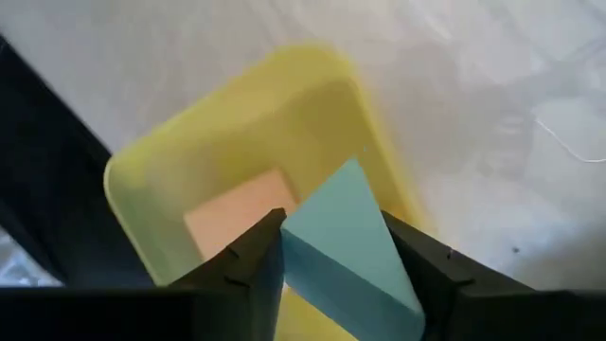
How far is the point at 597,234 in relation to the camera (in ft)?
0.465

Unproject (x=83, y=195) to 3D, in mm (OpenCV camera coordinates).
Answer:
(-191, 23, 267)

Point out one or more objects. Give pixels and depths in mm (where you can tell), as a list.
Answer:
- yellow tray (151, 198)
- teal block (346, 241): 80 mm
- tan block (237, 218)

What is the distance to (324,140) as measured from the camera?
17.5cm

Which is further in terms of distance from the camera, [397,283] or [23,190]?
[23,190]

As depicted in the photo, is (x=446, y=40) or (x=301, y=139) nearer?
(x=446, y=40)

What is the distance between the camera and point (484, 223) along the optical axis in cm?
15.8

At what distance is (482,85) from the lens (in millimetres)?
140

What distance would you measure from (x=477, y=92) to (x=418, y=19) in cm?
4.3

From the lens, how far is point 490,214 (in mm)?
155

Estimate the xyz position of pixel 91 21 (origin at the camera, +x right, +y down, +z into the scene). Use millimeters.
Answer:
(-143, -101, 207)

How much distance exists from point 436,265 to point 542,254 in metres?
0.127

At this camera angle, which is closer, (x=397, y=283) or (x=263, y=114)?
(x=397, y=283)

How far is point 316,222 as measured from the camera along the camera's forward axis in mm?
85

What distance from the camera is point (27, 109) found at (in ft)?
0.845

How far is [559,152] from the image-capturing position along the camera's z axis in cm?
13.8

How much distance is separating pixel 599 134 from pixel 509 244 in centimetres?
6.3

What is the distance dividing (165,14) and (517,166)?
21.2 cm
